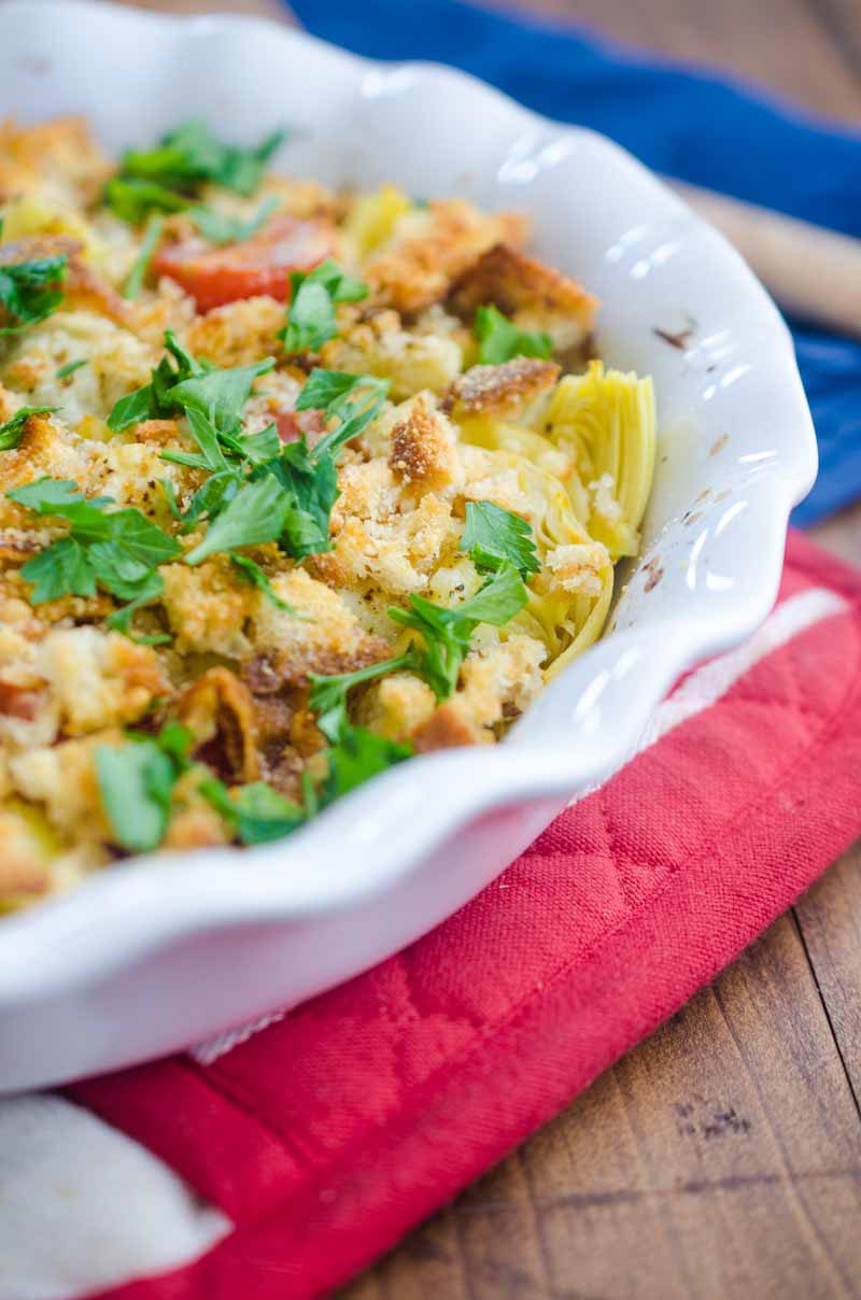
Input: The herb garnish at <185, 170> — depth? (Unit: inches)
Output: Approximately 19.1 in.
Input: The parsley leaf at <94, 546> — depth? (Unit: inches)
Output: Approximately 14.1 in.
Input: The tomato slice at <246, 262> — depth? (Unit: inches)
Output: Approximately 17.4 in.
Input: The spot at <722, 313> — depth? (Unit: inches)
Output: Approximately 16.2 in.
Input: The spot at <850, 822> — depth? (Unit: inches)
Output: Approximately 15.5 in.
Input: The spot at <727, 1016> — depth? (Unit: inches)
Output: Approximately 14.6 in.
